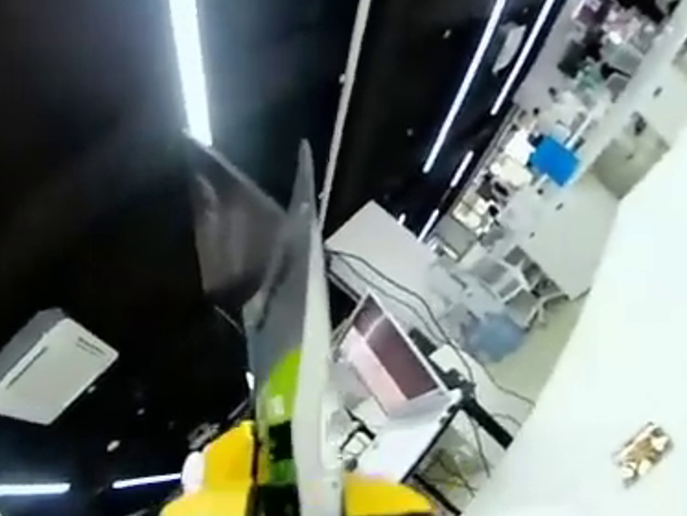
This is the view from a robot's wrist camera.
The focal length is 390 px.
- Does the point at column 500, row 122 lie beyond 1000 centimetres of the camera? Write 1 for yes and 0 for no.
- 0
